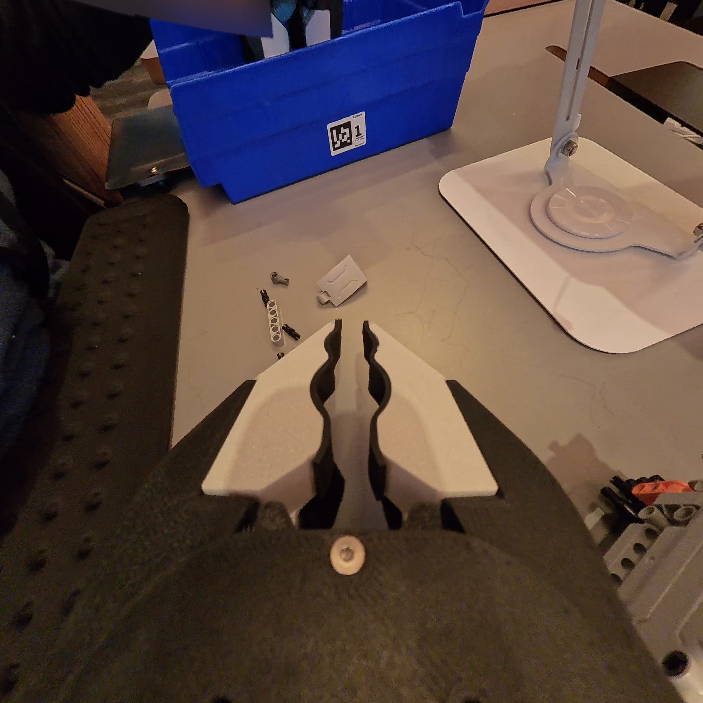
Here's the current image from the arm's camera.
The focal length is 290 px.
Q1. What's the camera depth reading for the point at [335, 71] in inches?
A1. 9.7

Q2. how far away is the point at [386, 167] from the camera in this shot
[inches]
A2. 12.5

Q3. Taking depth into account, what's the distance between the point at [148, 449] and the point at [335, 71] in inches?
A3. 12.6

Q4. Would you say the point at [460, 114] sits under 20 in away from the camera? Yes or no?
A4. yes

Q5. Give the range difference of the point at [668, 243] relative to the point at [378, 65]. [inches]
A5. -1.3

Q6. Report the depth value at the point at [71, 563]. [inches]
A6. 5.8

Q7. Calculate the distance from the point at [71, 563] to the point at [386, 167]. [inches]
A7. 15.3

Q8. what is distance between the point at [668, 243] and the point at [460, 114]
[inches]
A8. 10.5

